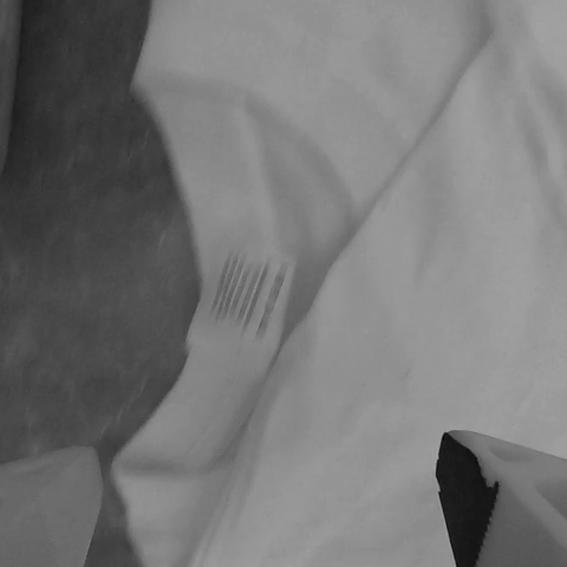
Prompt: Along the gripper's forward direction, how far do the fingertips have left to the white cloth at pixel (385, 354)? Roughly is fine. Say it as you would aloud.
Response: Seven centimetres

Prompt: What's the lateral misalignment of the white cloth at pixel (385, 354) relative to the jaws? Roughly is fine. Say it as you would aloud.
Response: Right four centimetres

